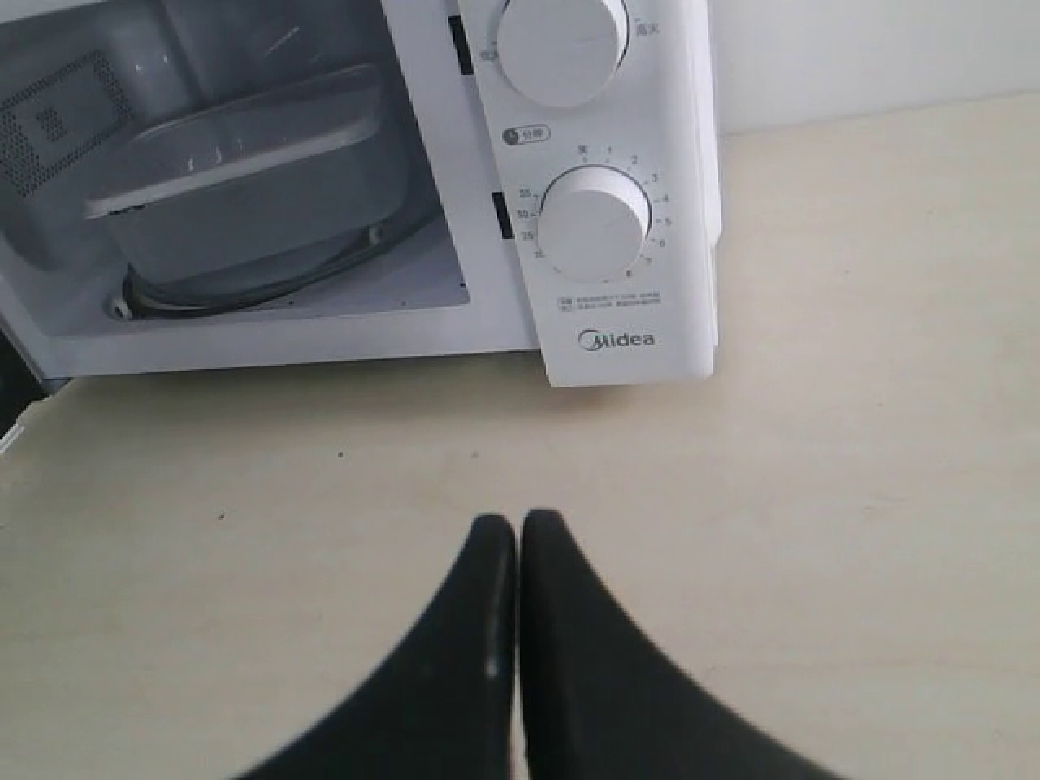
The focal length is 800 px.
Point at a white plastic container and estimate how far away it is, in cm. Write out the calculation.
Position in the image: (272, 174)
Edges: (108, 227), (397, 137)
Apparent size = √((397 - 108)² + (227 - 137)²) = 303 px
Real size ≈ 17.9 cm
Distance from the camera = focal length × real size / apparent size = 800 × 17.9 / 303 = 47.3 cm
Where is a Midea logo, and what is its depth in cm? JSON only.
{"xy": [593, 340], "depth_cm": 37.4}
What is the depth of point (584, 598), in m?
0.089
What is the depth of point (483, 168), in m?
0.340
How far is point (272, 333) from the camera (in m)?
0.457
